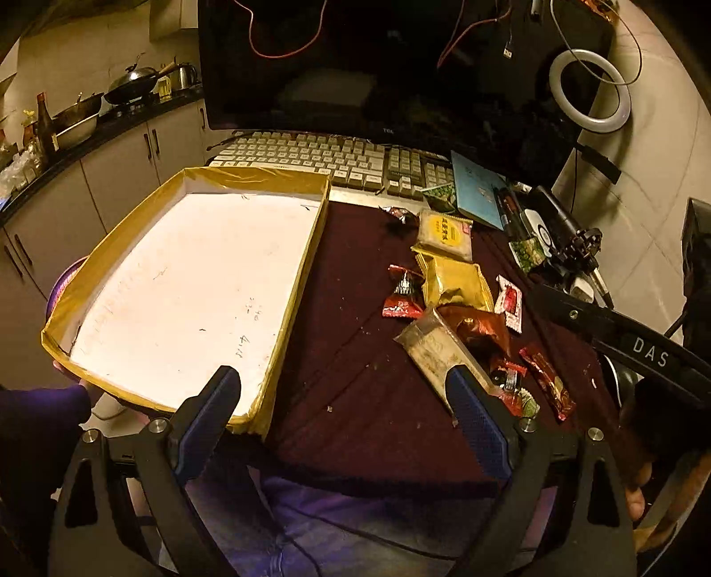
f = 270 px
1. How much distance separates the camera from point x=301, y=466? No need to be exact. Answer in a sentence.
The depth is 148 mm.
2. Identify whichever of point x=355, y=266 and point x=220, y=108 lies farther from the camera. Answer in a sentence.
Point x=220, y=108 is deeper.
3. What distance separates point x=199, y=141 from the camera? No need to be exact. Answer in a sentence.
The depth is 1181 mm.
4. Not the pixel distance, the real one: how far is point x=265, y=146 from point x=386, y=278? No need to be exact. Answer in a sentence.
It's about 324 mm.
